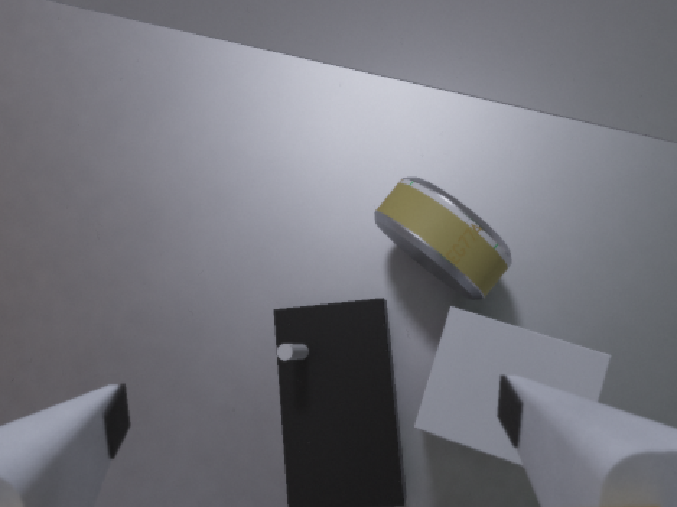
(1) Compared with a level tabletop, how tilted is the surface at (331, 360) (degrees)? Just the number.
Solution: 0
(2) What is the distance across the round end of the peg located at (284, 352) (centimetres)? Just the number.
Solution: 0.9
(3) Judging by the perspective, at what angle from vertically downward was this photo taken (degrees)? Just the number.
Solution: 13
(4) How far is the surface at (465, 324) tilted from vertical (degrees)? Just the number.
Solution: 90
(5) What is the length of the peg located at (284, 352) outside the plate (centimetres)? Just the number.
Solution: 4.4
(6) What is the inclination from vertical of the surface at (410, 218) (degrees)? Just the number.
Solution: 67
